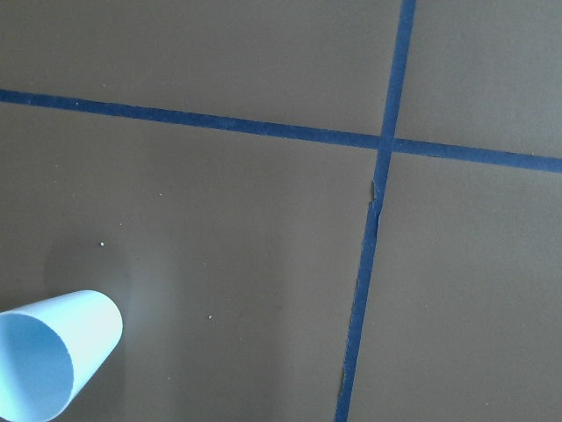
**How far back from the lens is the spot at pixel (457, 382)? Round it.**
roughly 32 centimeters

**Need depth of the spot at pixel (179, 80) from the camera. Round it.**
roughly 32 centimeters

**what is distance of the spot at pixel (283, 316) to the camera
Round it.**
roughly 33 centimeters

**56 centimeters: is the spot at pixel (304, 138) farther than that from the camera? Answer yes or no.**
no

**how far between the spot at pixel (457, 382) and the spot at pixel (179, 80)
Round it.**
roughly 32 centimeters

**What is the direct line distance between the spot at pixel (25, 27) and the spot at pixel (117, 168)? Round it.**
roughly 13 centimeters

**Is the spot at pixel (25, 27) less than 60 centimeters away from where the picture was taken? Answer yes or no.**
yes

